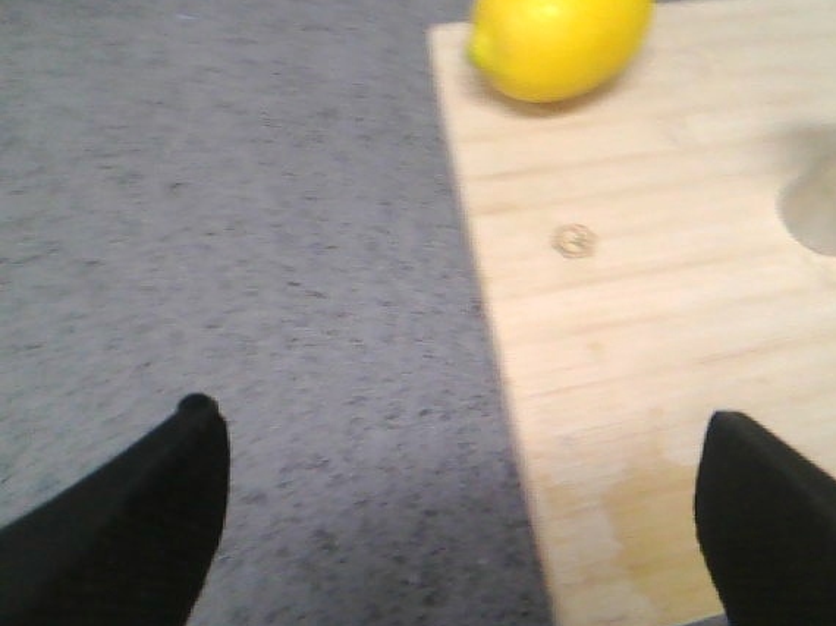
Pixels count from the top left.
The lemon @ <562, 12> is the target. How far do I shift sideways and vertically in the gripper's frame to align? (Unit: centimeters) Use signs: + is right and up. 3.9, 6.0
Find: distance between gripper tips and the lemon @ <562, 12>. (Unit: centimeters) 21.3
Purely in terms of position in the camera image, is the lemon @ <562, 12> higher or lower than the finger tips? higher
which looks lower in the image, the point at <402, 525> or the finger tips the point at <402, 525>
